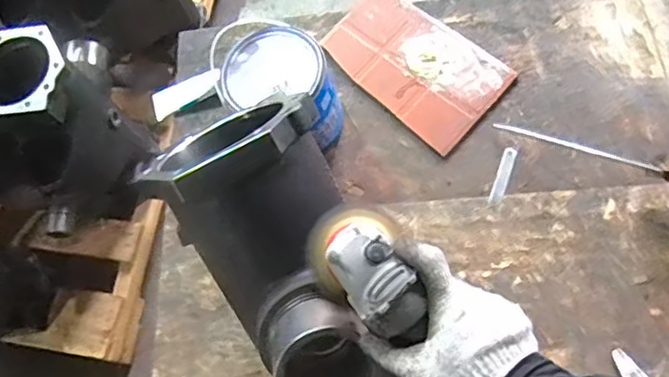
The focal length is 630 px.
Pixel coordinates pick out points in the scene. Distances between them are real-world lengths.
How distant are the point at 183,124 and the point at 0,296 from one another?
65.2 centimetres

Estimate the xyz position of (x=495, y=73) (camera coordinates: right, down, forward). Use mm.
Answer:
(260, -186, 1012)

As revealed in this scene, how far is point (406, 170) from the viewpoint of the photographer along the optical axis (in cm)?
98.3

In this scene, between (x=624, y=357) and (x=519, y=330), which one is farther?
(x=624, y=357)

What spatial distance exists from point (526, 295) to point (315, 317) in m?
0.41

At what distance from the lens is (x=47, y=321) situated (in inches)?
54.96

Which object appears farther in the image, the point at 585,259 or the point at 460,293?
the point at 585,259

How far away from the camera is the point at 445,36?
104.6 centimetres

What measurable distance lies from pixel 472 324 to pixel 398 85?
24.28 inches

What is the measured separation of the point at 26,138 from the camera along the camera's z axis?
4.160ft

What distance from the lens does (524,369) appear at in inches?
18.05

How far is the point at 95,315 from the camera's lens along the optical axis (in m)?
1.38

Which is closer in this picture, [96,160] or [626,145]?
[626,145]

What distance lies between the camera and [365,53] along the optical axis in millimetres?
1053

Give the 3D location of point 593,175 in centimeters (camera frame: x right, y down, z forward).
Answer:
(38.3, -1.9, 92.7)

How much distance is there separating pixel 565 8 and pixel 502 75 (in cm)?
16.8

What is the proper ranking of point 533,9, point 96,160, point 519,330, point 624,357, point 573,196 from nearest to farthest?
point 519,330, point 624,357, point 573,196, point 533,9, point 96,160

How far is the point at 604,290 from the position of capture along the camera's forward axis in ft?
2.83

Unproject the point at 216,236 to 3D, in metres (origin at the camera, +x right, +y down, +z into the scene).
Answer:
(-0.118, 0.048, 0.629)

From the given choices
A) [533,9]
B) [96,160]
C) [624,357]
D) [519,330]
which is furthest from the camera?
[96,160]

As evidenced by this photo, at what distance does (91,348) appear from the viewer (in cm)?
135.5

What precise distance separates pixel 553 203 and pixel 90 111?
93.6cm
